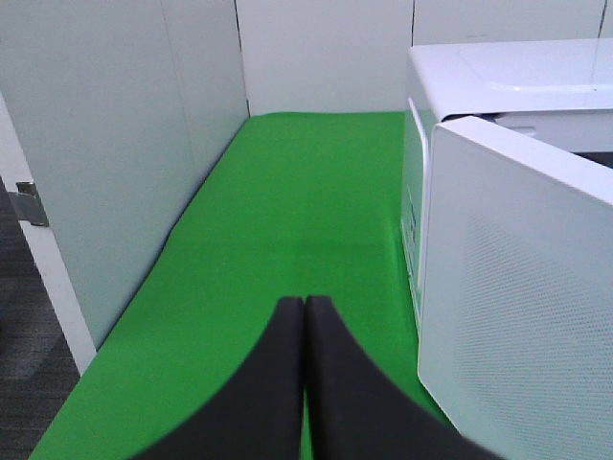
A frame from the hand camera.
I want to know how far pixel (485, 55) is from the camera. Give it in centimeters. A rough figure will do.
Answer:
around 45 centimeters
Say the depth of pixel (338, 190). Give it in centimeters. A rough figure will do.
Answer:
around 73 centimeters
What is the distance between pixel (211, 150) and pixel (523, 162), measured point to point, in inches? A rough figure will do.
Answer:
around 25 inches
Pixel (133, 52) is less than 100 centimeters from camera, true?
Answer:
yes
